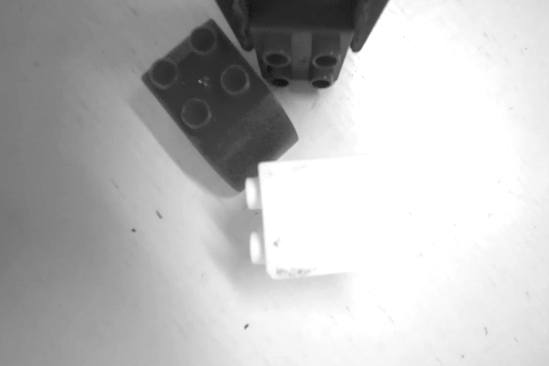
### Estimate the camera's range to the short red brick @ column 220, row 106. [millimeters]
90mm

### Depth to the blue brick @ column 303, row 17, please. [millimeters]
74mm

